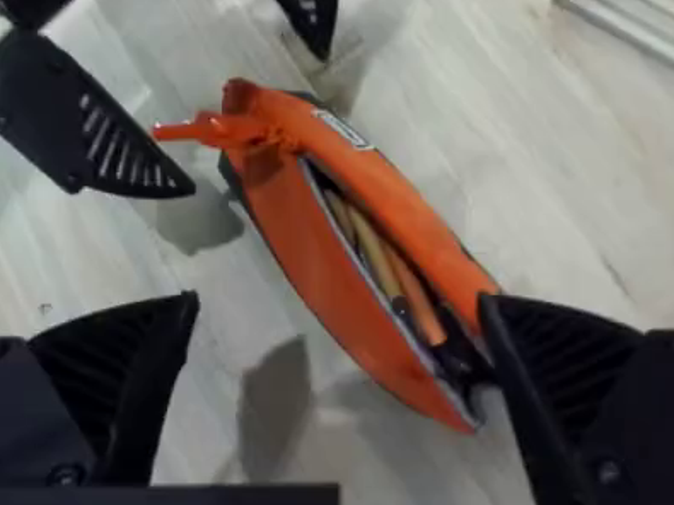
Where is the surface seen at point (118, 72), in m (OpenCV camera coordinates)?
(-0.148, -0.123, 0.423)

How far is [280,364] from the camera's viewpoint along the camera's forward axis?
385 mm

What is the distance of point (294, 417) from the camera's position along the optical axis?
379 mm

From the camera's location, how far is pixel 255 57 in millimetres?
417

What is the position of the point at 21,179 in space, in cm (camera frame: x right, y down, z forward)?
(-21.2, -4.9, 41.7)

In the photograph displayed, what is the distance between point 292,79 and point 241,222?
10.2cm

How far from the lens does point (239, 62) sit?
1.371ft

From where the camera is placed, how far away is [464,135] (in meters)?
0.398

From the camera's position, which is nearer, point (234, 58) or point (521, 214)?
point (521, 214)

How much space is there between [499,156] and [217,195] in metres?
0.182

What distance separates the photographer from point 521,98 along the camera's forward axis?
15.73 inches

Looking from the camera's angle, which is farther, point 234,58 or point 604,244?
point 234,58

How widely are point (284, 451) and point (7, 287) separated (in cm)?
20.9

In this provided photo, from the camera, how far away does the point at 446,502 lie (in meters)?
0.366

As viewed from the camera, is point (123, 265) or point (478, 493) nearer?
point (478, 493)

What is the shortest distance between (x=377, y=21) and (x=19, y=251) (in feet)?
0.923

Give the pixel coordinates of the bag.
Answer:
(359,261)

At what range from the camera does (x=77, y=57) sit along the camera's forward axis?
16.79 inches
